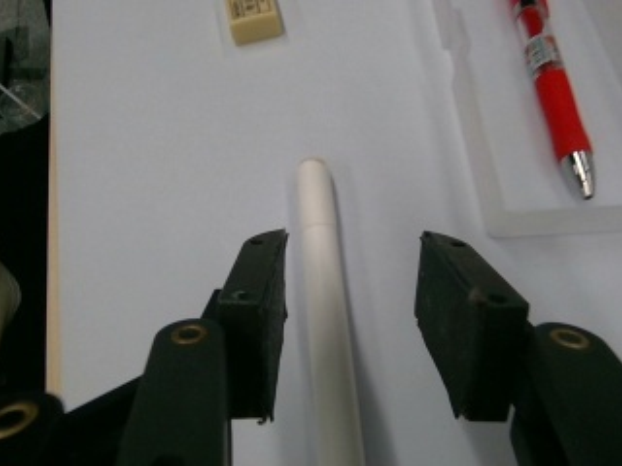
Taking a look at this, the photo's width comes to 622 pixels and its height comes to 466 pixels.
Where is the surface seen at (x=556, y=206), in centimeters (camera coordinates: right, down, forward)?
(8.9, -1.0, 15.3)

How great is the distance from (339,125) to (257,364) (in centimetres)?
12.4

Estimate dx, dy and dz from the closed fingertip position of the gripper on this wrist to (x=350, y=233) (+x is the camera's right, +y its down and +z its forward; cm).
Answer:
(0.6, -0.6, 4.3)

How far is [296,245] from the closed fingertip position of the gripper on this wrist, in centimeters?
4.5

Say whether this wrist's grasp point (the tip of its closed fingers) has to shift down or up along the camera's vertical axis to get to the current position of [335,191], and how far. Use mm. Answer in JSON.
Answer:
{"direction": "up", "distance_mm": 23}

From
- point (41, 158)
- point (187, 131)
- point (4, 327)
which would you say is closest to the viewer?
point (187, 131)

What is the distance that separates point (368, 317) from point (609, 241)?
88 millimetres

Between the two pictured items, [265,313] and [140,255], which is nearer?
[265,313]

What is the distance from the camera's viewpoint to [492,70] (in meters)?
0.182

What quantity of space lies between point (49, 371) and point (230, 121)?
0.117 metres

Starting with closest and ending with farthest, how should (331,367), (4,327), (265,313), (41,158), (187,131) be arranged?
1. (265,313)
2. (331,367)
3. (187,131)
4. (4,327)
5. (41,158)

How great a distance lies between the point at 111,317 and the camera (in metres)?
0.150

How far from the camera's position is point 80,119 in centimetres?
19.0

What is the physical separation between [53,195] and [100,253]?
0.038 metres

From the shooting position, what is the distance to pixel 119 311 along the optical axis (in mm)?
151

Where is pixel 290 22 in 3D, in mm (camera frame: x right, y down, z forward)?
(-10, -102, 204)

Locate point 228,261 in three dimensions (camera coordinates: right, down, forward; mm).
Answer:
(-30, 10, 155)

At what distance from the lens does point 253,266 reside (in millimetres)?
84

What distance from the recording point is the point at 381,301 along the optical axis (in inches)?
5.66

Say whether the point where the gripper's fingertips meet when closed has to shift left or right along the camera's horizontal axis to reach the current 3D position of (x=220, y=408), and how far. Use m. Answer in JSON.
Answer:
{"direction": "left", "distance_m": 0.020}

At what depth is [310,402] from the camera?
0.133m

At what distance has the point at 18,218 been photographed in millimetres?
296

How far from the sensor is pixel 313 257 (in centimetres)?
14.4

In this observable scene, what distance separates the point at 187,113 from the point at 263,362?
142 millimetres

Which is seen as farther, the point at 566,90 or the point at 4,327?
the point at 4,327

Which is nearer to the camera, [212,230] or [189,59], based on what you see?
[212,230]

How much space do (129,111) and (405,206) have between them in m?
0.129
